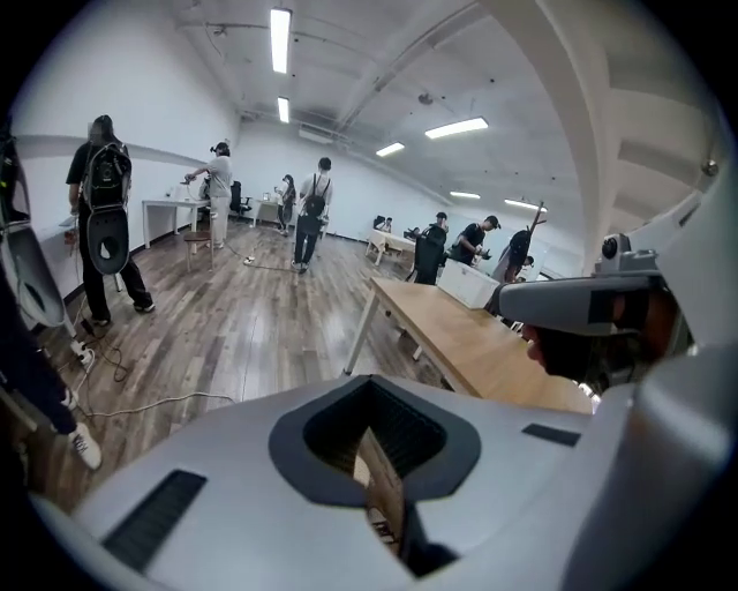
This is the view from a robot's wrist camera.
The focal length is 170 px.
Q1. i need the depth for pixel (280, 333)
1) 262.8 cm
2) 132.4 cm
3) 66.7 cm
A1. 2

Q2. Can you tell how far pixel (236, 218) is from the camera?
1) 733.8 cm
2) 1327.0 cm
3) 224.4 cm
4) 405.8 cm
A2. 4

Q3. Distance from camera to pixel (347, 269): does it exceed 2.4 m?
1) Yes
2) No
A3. 1

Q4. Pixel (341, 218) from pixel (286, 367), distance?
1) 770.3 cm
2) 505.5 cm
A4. 2

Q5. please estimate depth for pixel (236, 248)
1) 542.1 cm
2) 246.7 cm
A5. 2

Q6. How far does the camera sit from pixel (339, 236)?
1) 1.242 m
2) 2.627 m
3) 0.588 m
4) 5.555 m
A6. 4

